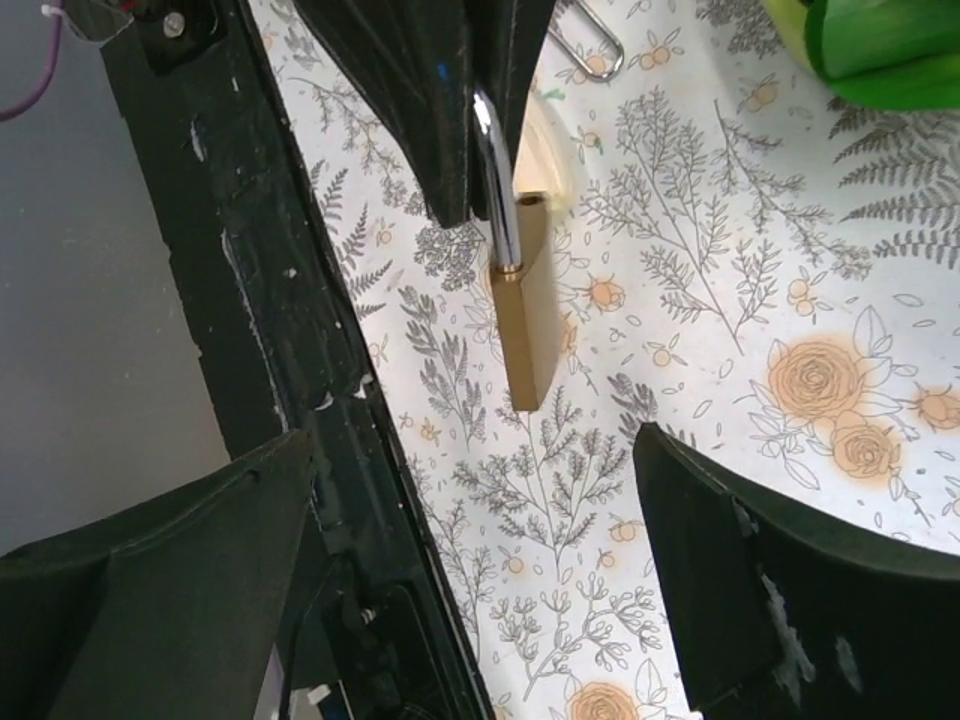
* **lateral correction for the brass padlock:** Right.
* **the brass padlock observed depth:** 0.171 m.
